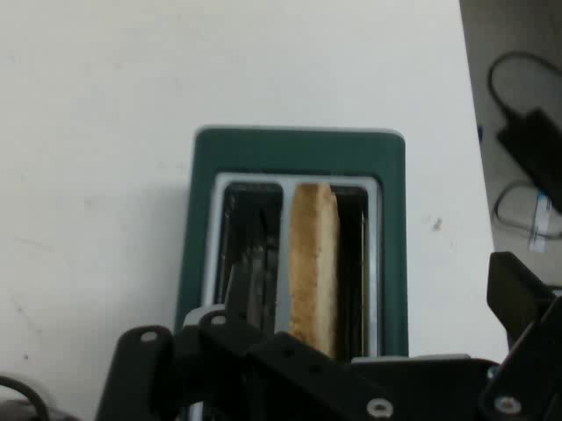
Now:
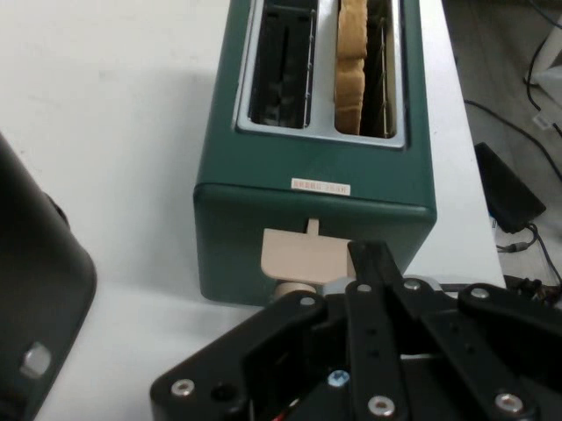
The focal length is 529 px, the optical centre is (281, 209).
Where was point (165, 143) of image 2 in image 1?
[158, 280]
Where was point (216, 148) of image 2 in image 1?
out of view
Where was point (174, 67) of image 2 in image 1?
[163, 179]
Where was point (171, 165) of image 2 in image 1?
[165, 308]
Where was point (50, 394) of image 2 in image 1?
out of view
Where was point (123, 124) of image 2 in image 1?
[114, 261]
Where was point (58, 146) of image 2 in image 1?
[51, 296]
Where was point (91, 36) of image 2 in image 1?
[75, 146]
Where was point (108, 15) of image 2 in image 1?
[90, 115]
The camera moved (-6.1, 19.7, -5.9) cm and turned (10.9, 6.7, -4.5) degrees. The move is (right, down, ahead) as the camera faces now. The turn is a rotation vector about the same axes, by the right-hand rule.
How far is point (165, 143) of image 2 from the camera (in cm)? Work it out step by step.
Same point in image 1: (158, 280)
Lens distortion: small
Without the rotation = (158, 280) rotated by (-10.9, -6.7, 4.5) degrees = (74, 378)
Disparity in y = 378 - 143 = 235 px
Pixels from centre = 378 - 209 = 169 px
Depth = (focal length × move down - pixels from centre × move ahead) / disparity = (529 × 19.7 - 169 × (-5.9)) / 235 = (10421.3 - (-997.1)) / 235 = 11418.4 / 235 = 48.6 cm
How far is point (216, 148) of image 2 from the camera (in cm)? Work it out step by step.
Same point in image 1: out of view, so can't triangulate
Depth by eye ≈ 27.6 cm
